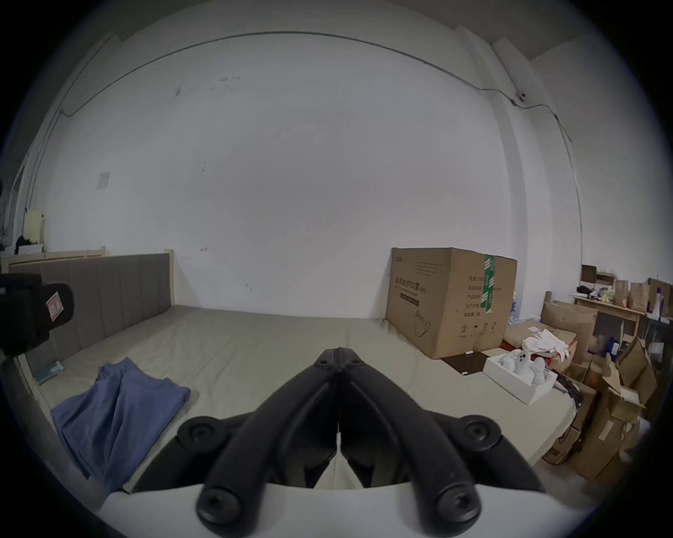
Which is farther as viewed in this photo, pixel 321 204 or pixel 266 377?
pixel 321 204

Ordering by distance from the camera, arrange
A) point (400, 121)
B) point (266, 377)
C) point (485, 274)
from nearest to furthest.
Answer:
point (266, 377)
point (485, 274)
point (400, 121)

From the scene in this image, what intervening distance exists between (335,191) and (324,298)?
692mm

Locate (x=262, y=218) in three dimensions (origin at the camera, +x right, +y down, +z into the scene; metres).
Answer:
(-0.460, -0.317, 1.159)

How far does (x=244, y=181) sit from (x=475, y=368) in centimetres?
160.6

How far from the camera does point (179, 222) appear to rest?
1.059m

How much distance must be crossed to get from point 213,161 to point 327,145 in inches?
30.98

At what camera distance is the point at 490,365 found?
57.4 centimetres

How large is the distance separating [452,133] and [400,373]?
1.897 meters

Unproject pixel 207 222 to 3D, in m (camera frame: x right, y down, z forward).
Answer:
(-0.836, -0.304, 1.099)

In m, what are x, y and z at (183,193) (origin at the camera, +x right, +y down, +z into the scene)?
(-1.055, -0.520, 1.041)

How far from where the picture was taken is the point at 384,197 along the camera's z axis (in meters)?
1.269

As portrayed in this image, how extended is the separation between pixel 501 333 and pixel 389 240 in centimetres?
91.8

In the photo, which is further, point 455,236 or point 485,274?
point 455,236

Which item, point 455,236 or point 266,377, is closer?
point 266,377

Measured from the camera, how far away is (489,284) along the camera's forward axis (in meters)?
0.762

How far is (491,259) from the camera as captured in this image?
755 millimetres

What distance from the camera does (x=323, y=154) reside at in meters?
1.176

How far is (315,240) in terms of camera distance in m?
1.227

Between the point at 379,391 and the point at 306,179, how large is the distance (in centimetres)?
128.8

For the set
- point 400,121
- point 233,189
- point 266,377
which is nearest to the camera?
point 266,377

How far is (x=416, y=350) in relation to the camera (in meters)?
0.846

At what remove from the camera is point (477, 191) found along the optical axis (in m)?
1.390
